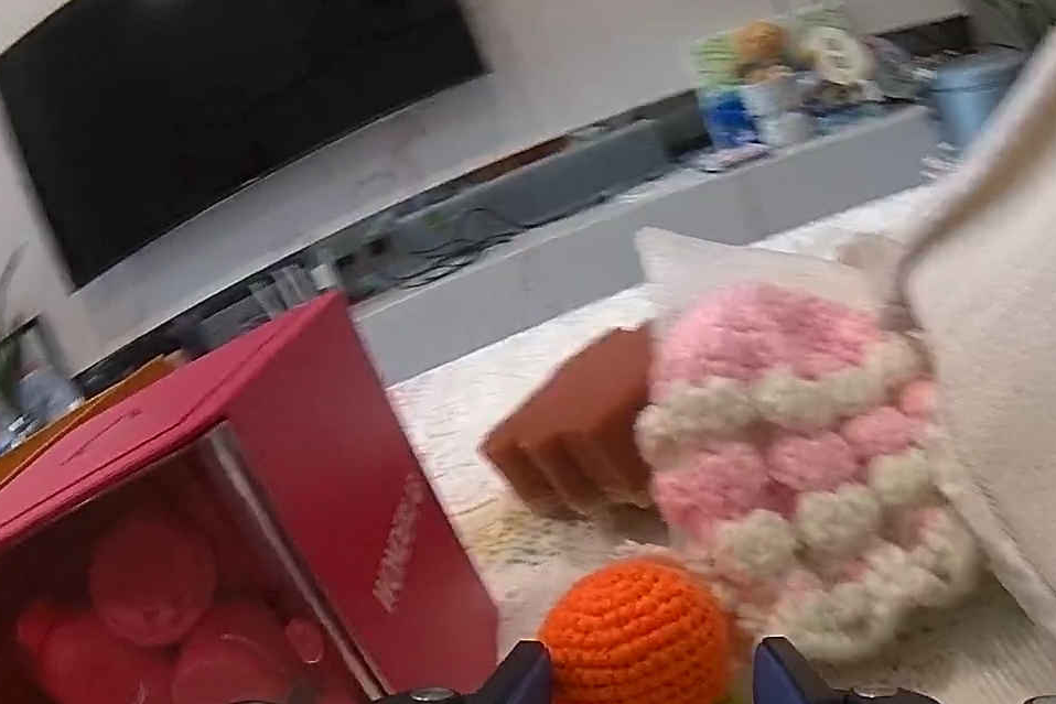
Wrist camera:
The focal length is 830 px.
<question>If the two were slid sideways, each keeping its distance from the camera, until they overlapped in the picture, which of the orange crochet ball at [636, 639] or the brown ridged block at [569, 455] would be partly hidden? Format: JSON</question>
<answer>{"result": "the brown ridged block"}</answer>
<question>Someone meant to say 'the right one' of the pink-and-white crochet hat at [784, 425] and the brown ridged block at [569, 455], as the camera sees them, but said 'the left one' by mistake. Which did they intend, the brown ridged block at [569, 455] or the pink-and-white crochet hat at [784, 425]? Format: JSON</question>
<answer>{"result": "the pink-and-white crochet hat"}</answer>
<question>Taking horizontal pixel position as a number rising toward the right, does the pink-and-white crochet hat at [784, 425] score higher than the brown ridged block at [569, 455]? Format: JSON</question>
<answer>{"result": "yes"}</answer>
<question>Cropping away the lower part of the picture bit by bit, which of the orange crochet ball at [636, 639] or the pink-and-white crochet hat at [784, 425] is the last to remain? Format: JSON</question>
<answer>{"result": "the pink-and-white crochet hat"}</answer>
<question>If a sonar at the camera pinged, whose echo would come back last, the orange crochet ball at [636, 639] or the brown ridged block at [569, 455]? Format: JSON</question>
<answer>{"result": "the brown ridged block"}</answer>
